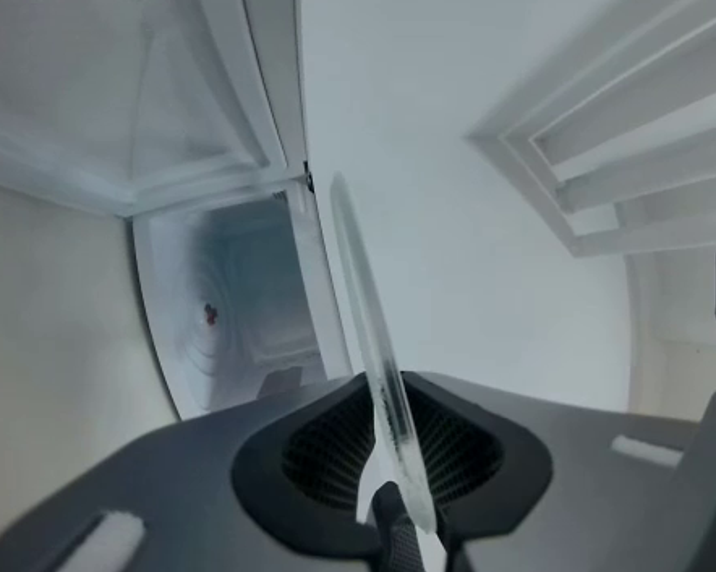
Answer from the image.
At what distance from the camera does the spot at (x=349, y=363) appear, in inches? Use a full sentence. The spot at (x=349, y=363) has a depth from the camera of 11.6 inches.
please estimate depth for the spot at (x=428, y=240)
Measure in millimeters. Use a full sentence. In this image, the depth of the spot at (x=428, y=240) is roughly 698 millimeters.
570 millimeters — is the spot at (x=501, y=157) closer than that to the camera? No.
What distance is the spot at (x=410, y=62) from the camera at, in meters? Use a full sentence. The spot at (x=410, y=62) sits 0.361 meters from the camera.
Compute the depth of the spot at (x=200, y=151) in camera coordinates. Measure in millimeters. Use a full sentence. From the lens, the spot at (x=200, y=151) is about 179 millimeters away.
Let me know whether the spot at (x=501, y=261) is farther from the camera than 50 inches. No.
